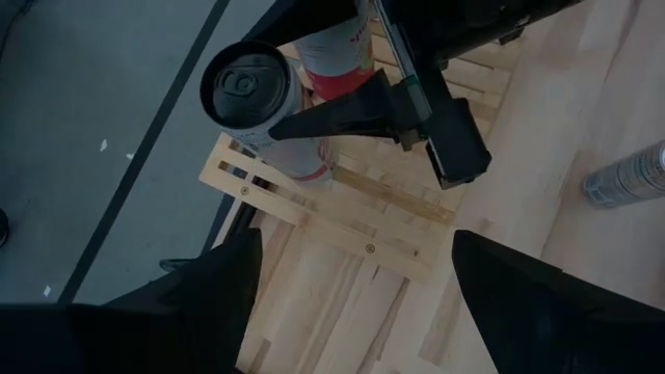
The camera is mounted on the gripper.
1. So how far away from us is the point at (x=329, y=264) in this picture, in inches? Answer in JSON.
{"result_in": 19}
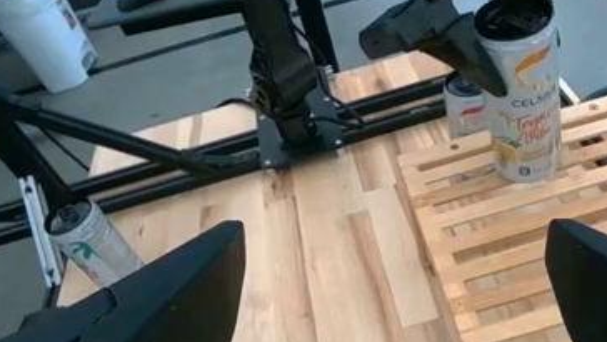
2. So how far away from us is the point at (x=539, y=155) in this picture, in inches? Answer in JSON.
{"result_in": 17}
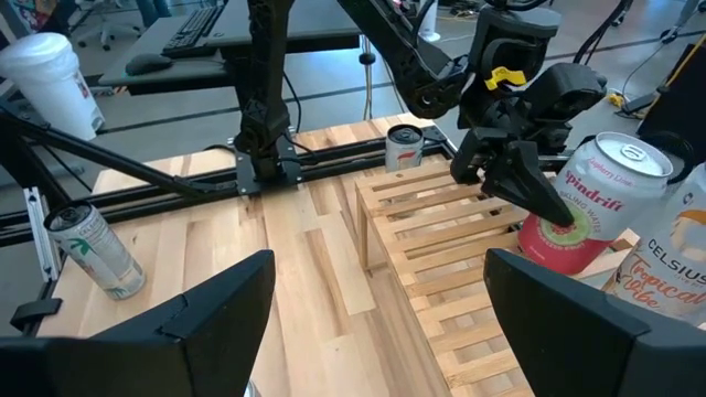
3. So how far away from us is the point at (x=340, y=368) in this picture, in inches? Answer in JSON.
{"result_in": 17}
